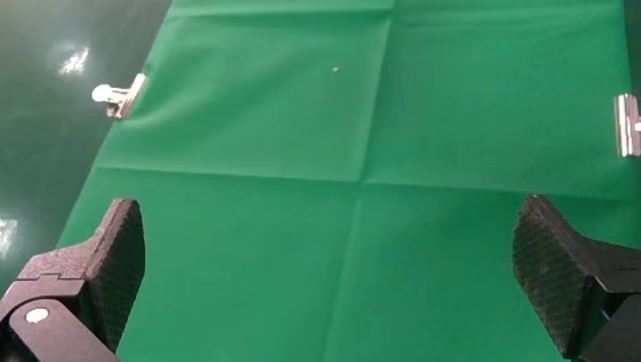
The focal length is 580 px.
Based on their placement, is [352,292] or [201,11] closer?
[352,292]

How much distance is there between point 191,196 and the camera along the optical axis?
0.655 meters

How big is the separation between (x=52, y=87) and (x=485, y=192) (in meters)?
0.603

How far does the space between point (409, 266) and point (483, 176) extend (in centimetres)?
12.3

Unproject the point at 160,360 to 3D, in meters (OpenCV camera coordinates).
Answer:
(-0.156, 0.175, 0.557)

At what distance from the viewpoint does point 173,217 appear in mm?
645

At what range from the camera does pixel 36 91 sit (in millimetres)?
803

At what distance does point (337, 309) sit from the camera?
0.554 metres

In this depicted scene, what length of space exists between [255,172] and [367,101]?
156 mm

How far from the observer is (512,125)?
0.623 m

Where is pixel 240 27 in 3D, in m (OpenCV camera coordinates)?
(-0.111, -0.213, 0.798)

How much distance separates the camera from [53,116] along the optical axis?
0.772m

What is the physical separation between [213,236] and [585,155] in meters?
0.389

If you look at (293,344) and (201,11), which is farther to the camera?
(201,11)

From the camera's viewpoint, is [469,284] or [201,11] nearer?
[469,284]

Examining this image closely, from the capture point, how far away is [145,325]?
0.579 m

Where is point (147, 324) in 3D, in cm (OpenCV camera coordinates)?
(-17.6, 14.6, 57.9)

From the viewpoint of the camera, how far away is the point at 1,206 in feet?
2.280

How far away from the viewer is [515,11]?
0.716 meters

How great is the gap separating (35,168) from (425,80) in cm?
49.9

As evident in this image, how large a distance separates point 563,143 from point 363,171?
0.668 ft
